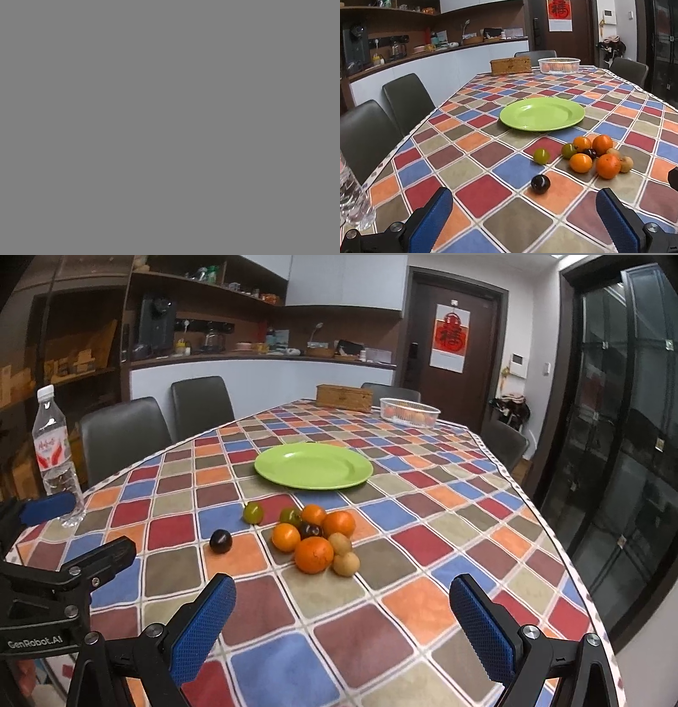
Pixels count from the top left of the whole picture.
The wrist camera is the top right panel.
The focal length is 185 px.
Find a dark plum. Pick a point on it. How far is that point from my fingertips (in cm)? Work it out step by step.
Where the fingertips would meet: at (524, 186), depth ≈ 13.1 cm
Dark plum: at (540, 184), depth ≈ 24.9 cm
Ahead = object depth - fingertip depth = 24.9 - 13.1 = 11.8 cm
Right of the fingertips ≈ 2.2 cm
Down from the fingertips ≈ 2.9 cm
Total distance = √(ahead² + right² + down²) = √(11.8² + 2.2² + 2.9²) = 12.3 cm
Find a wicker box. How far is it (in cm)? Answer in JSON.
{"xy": [510, 66], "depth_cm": 108.2}
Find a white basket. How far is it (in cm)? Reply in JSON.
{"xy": [558, 65], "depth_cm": 97.5}
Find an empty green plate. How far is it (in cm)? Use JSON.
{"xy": [542, 113], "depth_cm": 49.7}
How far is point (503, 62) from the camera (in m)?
1.07
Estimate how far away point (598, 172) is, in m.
0.26
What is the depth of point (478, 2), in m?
1.63
